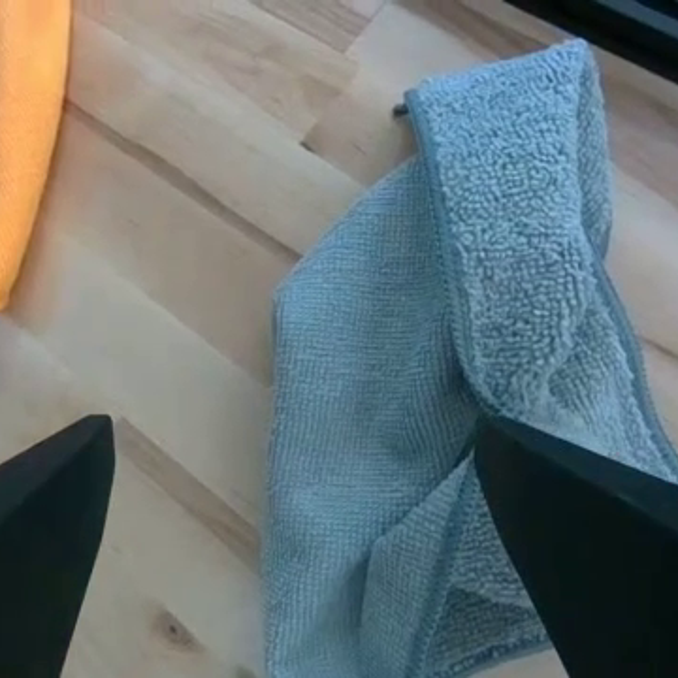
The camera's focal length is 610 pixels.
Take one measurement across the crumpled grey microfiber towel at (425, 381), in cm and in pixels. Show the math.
Actual size ~ 11.8 cm
Edges: (272, 419), (632, 331)
Size in the image = sqrt((632 - 272)**2 + (419 - 331)**2) = 371 px
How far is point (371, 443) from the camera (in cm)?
19.8
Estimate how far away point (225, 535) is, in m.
0.227
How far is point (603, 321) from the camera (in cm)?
18.8
